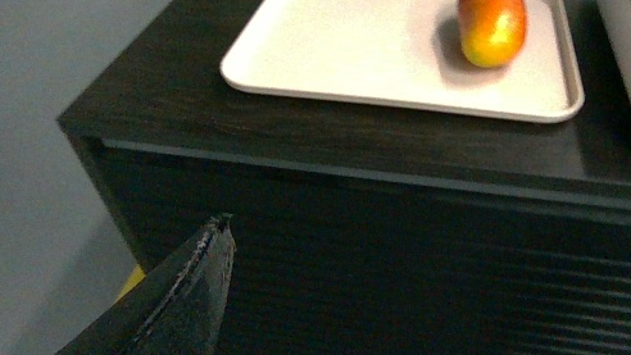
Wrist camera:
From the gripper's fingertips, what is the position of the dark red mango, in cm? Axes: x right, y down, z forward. (7.7, -9.7, 33.1)
